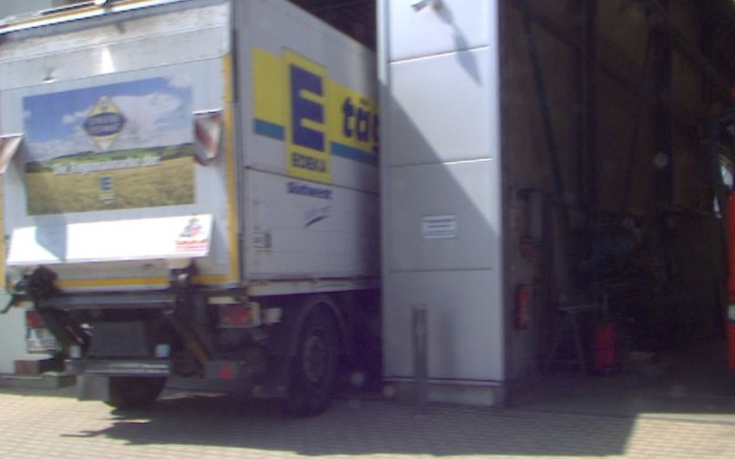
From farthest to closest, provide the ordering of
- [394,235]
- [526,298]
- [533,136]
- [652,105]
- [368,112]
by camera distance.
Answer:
1. [652,105]
2. [533,136]
3. [526,298]
4. [368,112]
5. [394,235]

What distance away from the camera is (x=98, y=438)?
7.50 meters

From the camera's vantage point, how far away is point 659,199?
18.5 meters

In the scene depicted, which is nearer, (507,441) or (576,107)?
(507,441)

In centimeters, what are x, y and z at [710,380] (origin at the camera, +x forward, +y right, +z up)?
(1084, 414, -177)

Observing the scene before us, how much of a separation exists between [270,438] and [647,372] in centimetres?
614

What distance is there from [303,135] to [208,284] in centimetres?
170

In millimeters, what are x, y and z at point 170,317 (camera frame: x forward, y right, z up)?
(9149, -2068, -884)

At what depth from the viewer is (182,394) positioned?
996 cm

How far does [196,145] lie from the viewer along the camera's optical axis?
277 inches

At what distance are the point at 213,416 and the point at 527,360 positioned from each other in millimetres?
4411

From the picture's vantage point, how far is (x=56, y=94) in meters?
7.71

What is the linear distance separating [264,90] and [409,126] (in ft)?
6.27

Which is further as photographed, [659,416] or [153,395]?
[153,395]

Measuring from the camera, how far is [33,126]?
7.77 m

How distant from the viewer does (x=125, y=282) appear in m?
7.35

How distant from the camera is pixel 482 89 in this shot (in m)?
8.45

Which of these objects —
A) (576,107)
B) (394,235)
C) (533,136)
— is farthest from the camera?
(576,107)

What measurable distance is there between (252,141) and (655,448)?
3.86 meters

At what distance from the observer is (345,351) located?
355 inches

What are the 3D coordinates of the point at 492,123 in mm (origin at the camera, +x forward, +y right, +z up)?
(8345, 1146, 934)

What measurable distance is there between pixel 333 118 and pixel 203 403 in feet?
10.6

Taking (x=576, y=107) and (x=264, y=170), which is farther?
(x=576, y=107)
